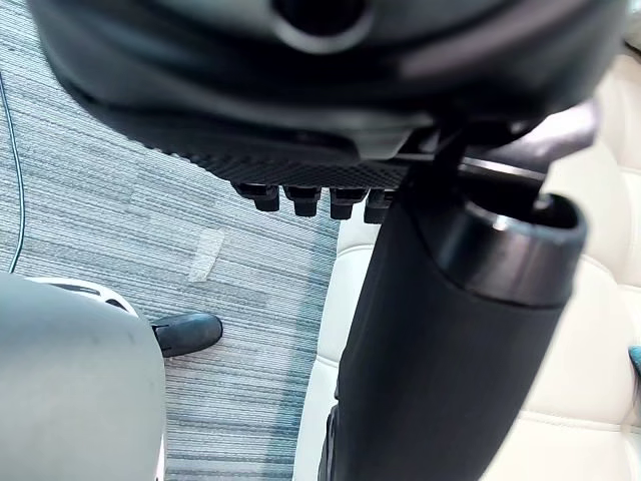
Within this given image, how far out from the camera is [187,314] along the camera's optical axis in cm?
53.6

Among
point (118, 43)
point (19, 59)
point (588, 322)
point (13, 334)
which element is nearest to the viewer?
point (118, 43)

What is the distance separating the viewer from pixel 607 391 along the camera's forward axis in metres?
0.347

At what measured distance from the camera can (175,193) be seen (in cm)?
56.4

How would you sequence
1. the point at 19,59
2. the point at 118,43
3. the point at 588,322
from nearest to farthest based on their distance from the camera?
the point at 118,43, the point at 588,322, the point at 19,59

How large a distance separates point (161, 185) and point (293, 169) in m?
0.593

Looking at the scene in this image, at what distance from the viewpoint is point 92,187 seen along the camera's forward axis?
20.26 inches

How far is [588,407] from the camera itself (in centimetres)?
33.1

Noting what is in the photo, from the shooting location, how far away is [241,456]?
549 mm

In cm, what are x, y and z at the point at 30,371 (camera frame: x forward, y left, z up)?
(13.0, 13.5, -5.1)

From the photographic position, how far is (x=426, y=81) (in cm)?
4.1

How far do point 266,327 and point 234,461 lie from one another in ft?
0.796

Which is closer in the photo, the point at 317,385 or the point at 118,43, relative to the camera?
the point at 118,43

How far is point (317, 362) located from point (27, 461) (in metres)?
0.441

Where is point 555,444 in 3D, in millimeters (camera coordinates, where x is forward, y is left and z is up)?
(301, -227, -191)

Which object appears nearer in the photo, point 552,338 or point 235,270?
point 552,338

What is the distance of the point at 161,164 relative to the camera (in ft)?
1.839

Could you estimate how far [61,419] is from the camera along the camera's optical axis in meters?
0.133

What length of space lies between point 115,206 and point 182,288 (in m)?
0.181

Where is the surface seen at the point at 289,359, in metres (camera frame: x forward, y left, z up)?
(0.604, 0.088, -0.207)

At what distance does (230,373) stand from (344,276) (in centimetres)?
28.3

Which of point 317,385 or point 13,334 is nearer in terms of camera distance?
point 13,334

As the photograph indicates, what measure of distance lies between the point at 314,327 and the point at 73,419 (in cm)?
50.5
